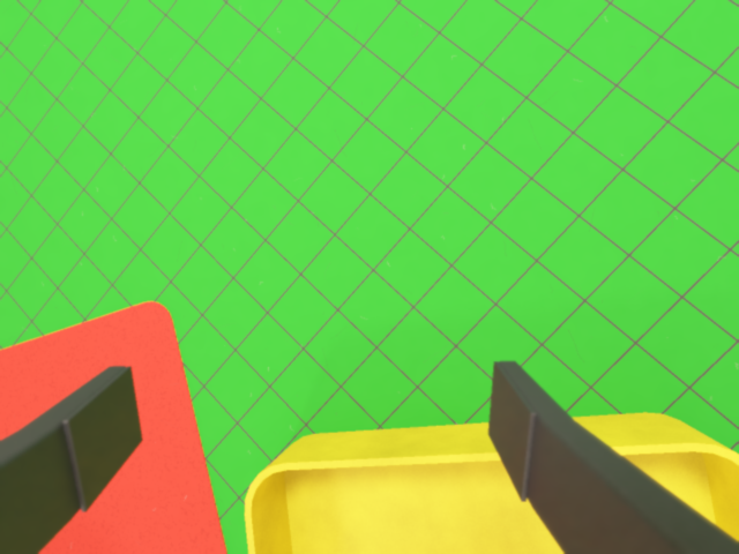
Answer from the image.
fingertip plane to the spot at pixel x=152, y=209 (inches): 7.5
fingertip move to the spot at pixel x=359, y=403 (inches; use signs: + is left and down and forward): (-0.4, 3.0, 4.9)
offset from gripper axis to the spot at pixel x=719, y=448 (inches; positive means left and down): (-6.0, 2.1)
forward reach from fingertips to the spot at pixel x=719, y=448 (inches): 1.9
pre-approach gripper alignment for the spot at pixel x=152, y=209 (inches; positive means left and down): (4.9, -1.1)
